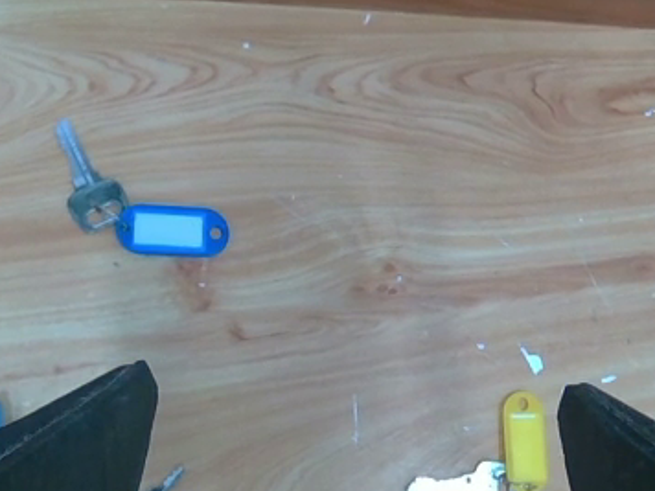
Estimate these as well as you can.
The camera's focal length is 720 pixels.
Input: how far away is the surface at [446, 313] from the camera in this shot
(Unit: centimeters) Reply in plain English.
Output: From the lens, the surface at [446, 313] is about 34.4 cm away.
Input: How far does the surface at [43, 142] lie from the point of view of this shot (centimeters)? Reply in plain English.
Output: The surface at [43, 142] lies at roughly 32.6 cm from the camera.
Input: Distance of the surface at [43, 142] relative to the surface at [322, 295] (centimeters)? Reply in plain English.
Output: The surface at [322, 295] and the surface at [43, 142] are 14.2 cm apart.
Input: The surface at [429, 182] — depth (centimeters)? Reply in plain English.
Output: The camera depth at the surface at [429, 182] is 35.9 cm.
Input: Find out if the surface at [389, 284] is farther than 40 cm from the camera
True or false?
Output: false
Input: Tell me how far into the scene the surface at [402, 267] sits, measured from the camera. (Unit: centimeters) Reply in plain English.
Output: The surface at [402, 267] sits 34.5 cm from the camera.
